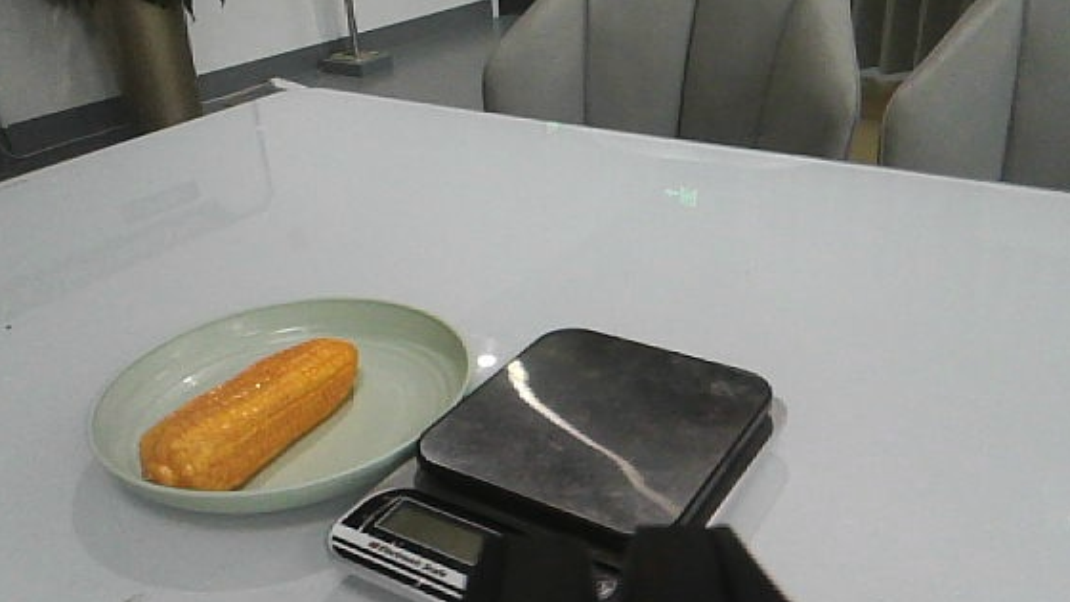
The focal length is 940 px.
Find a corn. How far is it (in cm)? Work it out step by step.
Pixel: (245, 421)
Edge pixels: (156, 482), (356, 349)
Size in pixels = sqrt((356 - 156)^2 + (482 - 349)^2) = 240 px
Actual size: about 12.8 cm
Distance from the camera = focal length * actual size / size in pixels = 940 * 12.8 / 240 = 50.1 cm
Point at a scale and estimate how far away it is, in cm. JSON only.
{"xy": [602, 436], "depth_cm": 44.2}
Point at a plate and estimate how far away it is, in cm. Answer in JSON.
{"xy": [415, 369], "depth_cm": 55.8}
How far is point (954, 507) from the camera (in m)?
0.456
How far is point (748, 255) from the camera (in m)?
0.720
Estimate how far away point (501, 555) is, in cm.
10.7
